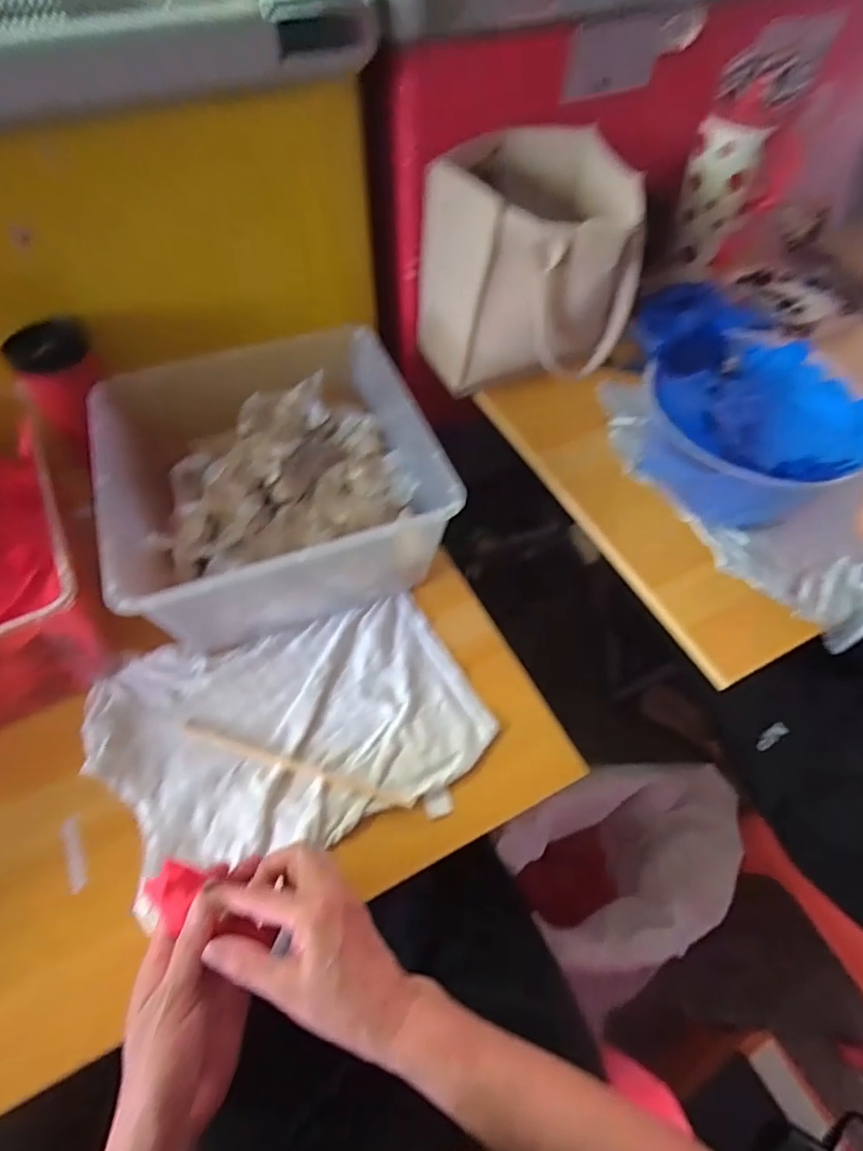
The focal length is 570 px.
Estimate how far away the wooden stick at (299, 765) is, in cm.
50.4
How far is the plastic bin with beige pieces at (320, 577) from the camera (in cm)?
58.2
